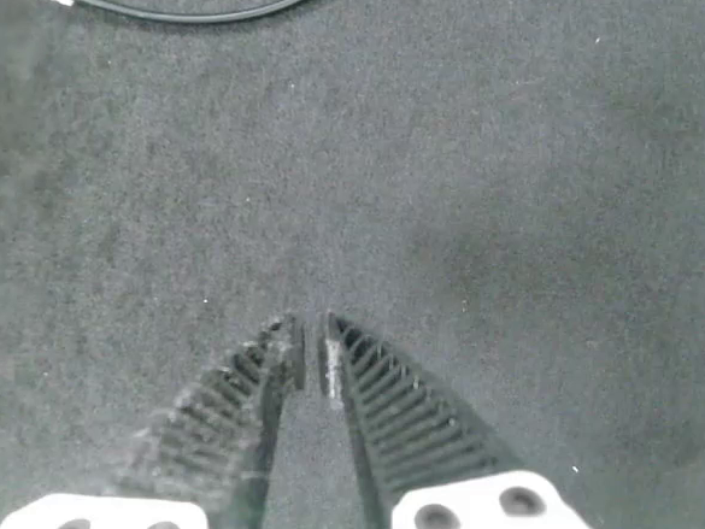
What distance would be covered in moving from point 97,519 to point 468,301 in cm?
15.3

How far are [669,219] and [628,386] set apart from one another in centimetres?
6.5

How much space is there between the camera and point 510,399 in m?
0.208

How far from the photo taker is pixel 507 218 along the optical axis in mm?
202

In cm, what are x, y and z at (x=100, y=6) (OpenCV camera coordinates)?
(-8.4, -8.6, 18.0)

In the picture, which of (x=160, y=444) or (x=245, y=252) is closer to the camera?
(x=160, y=444)

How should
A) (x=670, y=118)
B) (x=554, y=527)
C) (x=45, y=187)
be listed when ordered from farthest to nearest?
1. (x=670, y=118)
2. (x=45, y=187)
3. (x=554, y=527)

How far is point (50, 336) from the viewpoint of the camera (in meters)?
0.188

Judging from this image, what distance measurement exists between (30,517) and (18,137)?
0.149 meters

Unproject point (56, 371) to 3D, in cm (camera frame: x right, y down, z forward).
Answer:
(-10.2, 3.7, 18.9)

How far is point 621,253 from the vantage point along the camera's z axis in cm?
20.8

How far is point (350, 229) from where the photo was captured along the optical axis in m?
0.196

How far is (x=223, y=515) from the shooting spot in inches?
3.09

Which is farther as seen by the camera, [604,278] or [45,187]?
[604,278]

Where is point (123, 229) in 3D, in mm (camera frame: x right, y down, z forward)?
(-79, -12, 188)

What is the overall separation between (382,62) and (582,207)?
0.091 m

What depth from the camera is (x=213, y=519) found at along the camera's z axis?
0.076 metres

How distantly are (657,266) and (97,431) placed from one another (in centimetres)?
21.4

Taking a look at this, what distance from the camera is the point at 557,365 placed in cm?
20.9

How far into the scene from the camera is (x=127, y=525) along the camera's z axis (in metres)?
0.072

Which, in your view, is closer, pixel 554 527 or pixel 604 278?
pixel 554 527

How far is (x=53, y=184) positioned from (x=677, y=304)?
0.231m

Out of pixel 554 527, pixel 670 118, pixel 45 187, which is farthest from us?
pixel 670 118
